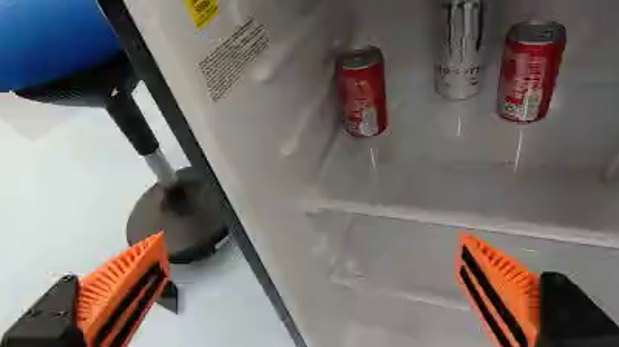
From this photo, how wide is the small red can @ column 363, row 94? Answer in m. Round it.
About 0.06 metres.
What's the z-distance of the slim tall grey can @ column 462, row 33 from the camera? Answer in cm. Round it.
About 43 centimetres.
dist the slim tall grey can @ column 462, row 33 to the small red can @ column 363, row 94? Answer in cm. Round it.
About 14 centimetres.
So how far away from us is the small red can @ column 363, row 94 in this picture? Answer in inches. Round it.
About 17 inches.
